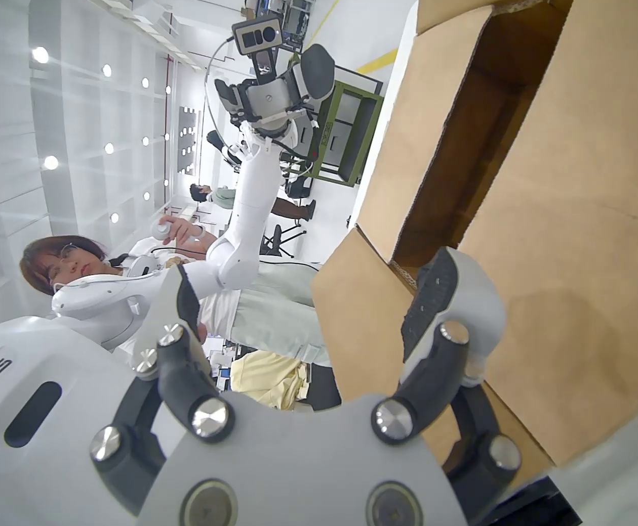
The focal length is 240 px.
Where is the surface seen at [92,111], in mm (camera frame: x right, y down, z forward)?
(-4029, -2682, 3775)

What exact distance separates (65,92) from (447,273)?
230.42 inches

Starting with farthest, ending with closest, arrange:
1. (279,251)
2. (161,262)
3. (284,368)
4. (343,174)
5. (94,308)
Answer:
(279,251) > (343,174) > (284,368) > (161,262) > (94,308)

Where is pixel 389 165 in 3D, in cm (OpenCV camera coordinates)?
(7.9, -11.1, 27.1)

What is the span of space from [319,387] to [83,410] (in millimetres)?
995

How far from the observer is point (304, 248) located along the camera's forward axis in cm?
321.0

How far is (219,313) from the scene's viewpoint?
2.533 feet

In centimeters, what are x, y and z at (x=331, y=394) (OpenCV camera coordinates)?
(5.2, 57.8, 107.3)

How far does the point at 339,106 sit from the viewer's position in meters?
1.64

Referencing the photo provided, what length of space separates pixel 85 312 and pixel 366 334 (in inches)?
18.31

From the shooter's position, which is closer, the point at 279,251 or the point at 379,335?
the point at 379,335

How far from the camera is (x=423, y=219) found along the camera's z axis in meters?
0.36

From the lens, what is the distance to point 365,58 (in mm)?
2067

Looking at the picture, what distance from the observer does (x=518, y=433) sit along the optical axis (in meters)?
0.13

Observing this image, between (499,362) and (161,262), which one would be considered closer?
(499,362)

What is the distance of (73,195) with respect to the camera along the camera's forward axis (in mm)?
3816

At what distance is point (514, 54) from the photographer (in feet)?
0.68

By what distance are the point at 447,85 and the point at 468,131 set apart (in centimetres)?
16.1

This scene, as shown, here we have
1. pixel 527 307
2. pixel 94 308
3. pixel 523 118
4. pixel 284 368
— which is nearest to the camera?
pixel 527 307

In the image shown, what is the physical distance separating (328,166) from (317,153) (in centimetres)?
29.3

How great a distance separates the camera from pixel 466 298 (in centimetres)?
8.0

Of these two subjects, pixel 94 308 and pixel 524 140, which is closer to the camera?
pixel 524 140

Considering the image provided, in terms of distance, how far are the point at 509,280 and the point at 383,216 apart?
154mm
